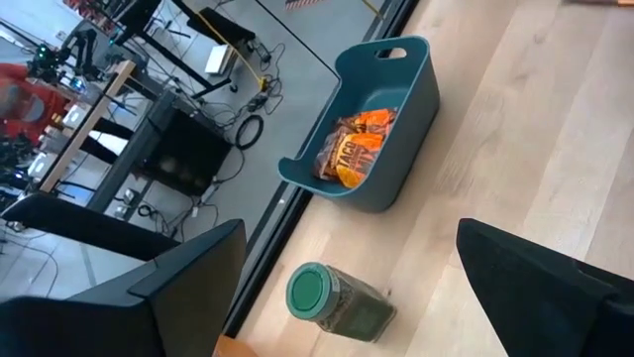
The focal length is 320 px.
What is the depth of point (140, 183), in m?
2.74
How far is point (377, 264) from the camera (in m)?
0.35
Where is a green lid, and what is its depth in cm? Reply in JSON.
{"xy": [313, 283], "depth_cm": 25.3}
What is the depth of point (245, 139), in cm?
245.9
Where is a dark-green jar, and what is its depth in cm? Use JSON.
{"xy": [331, 298], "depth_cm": 24.3}
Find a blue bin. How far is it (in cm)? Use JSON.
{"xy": [383, 82], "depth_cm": 44.5}
